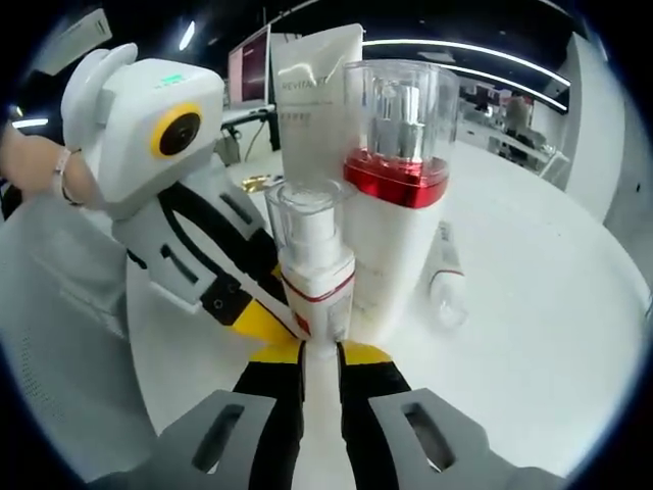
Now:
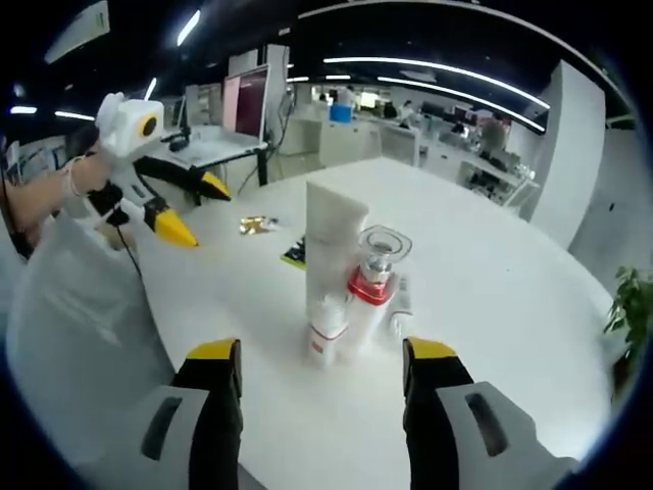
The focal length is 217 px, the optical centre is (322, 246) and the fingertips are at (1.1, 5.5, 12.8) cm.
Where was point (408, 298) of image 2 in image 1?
[454, 252]
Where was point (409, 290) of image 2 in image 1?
[453, 241]
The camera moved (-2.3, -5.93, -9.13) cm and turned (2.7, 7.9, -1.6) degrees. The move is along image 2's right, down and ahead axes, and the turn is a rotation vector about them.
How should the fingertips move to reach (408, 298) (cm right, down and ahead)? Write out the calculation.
In image 1: (454, 252)
Lens distortion: too large to triangulate
Depth ≈ 28.7 cm
Right of the camera ≈ 12.3 cm
Down from the camera ≈ 7.5 cm
Offset = (right, down, depth) - fingertips = (12.3, 7.5, 28.7) - (1.1, 5.5, 12.8) = (11.2, 2.0, 15.9) cm
If I closed now, would that point be between the fingertips? no
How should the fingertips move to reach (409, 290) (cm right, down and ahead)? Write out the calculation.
In image 1: (453, 241)
Lens distortion: too large to triangulate
Depth ≈ 30.1 cm
Right of the camera ≈ 12.9 cm
Down from the camera ≈ 6.6 cm
Offset = (right, down, depth) - fingertips = (12.9, 6.6, 30.1) - (1.1, 5.5, 12.8) = (11.8, 1.1, 17.3) cm
If I closed now, would that point be between the fingertips? no
